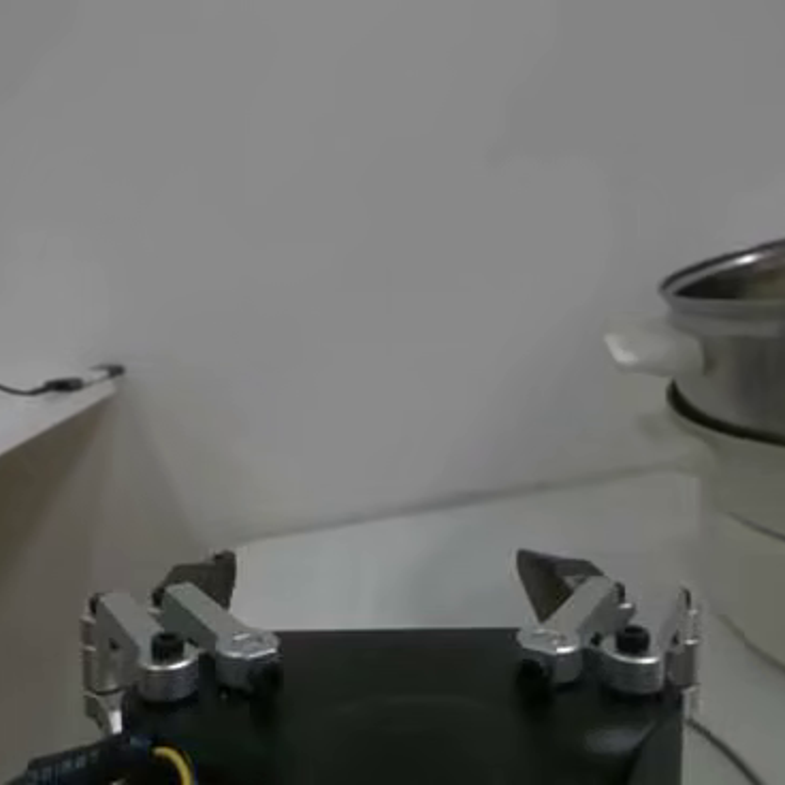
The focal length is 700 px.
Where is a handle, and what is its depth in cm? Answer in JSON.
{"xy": [655, 350], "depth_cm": 40.3}
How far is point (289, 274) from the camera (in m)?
0.717
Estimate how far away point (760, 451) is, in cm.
35.6
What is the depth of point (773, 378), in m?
0.344
